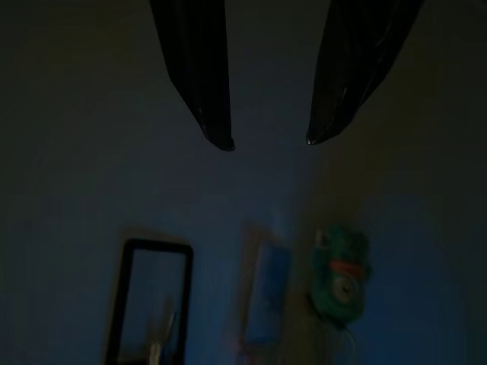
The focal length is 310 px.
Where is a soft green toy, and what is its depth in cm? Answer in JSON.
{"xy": [340, 252], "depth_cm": 30.5}
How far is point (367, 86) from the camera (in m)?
0.07
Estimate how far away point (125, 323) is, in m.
0.24
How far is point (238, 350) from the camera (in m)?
0.27
